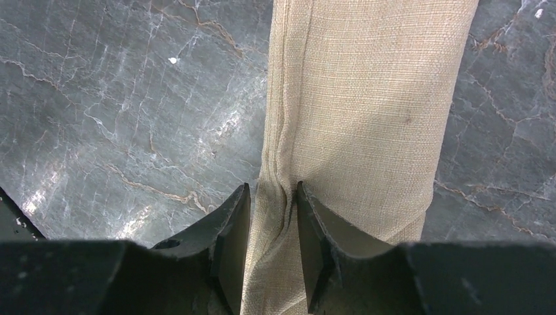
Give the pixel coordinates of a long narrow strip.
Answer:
(367, 99)

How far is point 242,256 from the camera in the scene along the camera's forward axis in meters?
0.120

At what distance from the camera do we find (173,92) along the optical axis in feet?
0.542

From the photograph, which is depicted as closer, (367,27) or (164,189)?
(367,27)

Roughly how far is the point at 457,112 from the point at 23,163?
0.893 ft

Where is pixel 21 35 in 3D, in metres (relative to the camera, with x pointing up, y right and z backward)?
(0.079, -0.163, -0.180)

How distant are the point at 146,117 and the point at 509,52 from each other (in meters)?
0.192

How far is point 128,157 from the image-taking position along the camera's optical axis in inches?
7.00

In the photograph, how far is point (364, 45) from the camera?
12.6cm

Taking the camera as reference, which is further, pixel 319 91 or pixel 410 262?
pixel 319 91

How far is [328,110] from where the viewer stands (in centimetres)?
13.6

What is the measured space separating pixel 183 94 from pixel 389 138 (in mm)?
114

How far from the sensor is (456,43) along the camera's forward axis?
0.117 metres

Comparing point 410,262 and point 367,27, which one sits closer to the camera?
point 410,262

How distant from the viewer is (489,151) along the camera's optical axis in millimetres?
136

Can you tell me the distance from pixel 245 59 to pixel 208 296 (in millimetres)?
123

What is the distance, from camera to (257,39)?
0.151m

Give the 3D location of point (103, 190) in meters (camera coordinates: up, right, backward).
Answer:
(-0.021, -0.114, -0.185)
